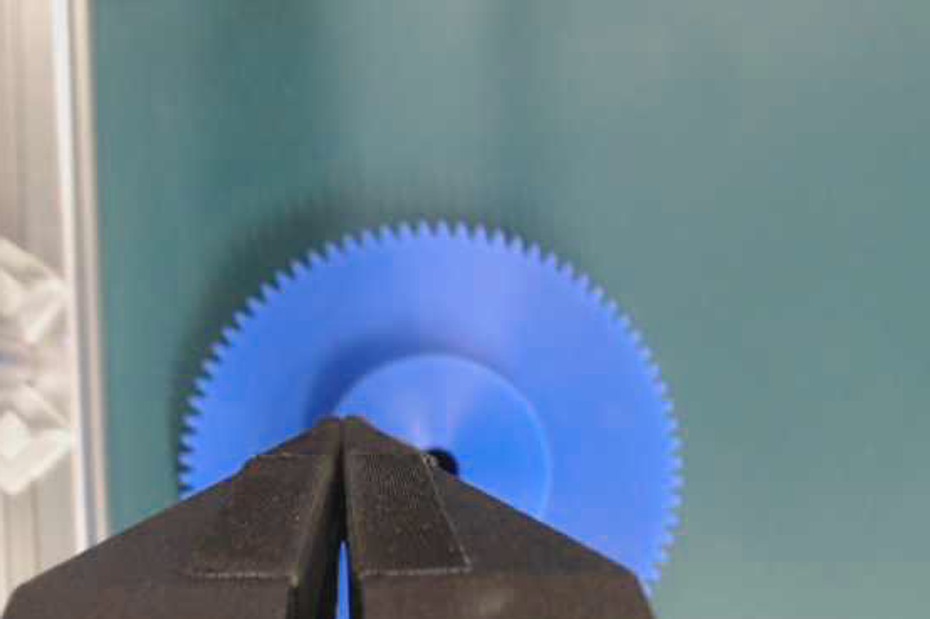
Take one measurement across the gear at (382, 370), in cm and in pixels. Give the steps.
Actual size ≈ 12.1 cm
Edges: (224, 339), (673, 429)
Size in pixels = √((673 - 224)² + (429 - 339)²) = 458 px
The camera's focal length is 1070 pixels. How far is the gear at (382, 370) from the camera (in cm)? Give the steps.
Depth = focal length × actual size / size in pixels = 1070 × 12.1 / 458 = 28.3 cm
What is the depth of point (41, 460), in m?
0.259
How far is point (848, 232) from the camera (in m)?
0.298
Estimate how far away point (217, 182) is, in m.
0.296
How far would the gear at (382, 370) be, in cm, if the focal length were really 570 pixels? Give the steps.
Depth = focal length × actual size / size in pixels = 570 × 12.1 / 458 = 15.1 cm
